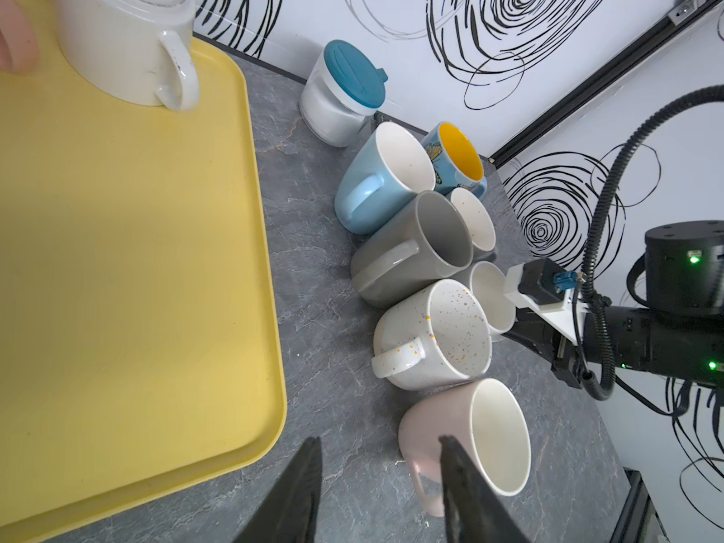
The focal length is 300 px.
Distance from the fingertips to the teal lid at 356,76: 37.5 cm.
To point right at the white mug at 124,40, I need to shift 18.3 cm left and 13.2 cm up.
Distance from the fingertips to the light blue mug at 389,174: 23.8 cm.
The TCP must translate sideways to align with the yellow tray at 118,385, by 16.5 cm left.
For the fingertips to be even with the pale grey mug at 419,250, the arm must advance 18.6 cm.
